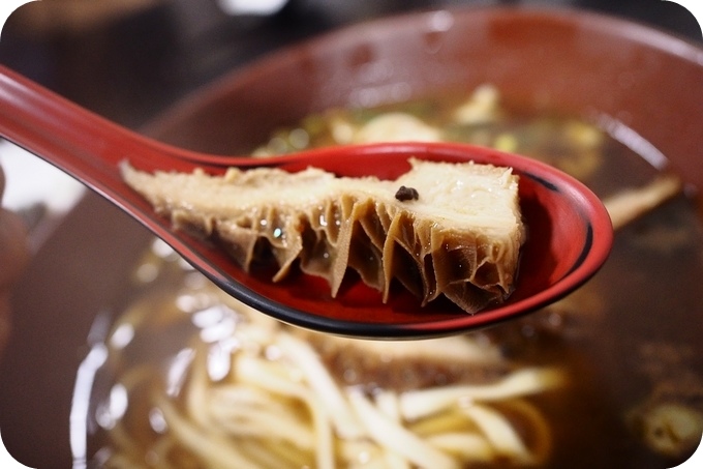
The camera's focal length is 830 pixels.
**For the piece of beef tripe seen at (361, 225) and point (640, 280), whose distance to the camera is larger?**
Point (640, 280).

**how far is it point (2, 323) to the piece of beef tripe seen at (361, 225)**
8 centimeters.

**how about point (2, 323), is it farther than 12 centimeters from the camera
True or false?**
True.

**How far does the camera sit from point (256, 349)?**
16 centimeters.

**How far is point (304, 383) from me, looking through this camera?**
16 centimeters.

